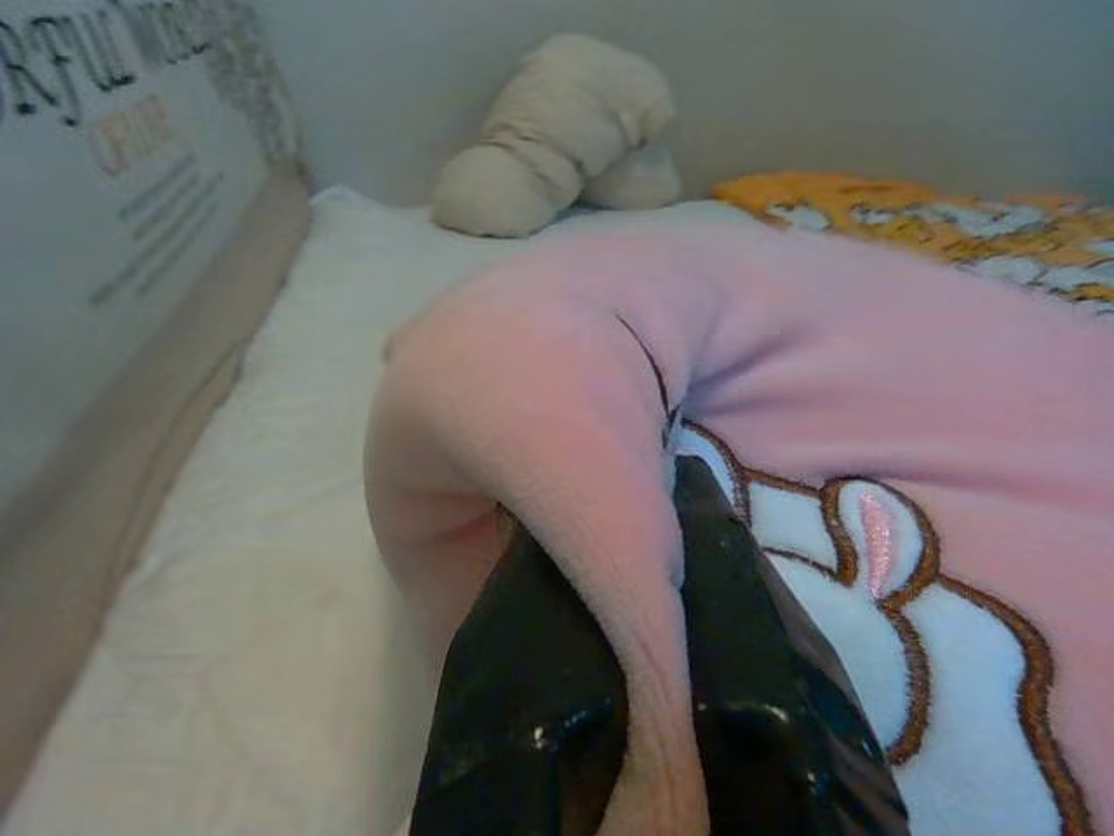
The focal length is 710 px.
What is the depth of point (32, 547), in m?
0.405
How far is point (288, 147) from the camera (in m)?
1.119
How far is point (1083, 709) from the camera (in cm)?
8.5
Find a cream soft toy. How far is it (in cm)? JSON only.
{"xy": [557, 148], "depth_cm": 107.8}
